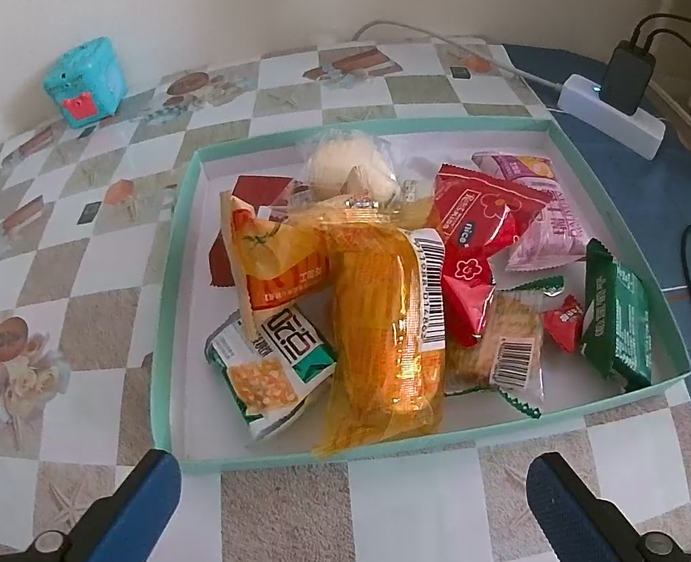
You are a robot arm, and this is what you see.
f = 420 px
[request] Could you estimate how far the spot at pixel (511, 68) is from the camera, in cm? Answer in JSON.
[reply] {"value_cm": 39.2}
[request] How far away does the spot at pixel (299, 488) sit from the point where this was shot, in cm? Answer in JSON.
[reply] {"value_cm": 18.6}
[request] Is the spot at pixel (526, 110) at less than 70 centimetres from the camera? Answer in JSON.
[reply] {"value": true}
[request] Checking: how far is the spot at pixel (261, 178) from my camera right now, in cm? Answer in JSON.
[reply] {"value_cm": 27.4}
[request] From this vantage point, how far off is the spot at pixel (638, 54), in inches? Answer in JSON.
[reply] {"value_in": 10.9}
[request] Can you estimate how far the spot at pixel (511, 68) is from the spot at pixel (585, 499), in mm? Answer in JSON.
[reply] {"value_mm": 447}
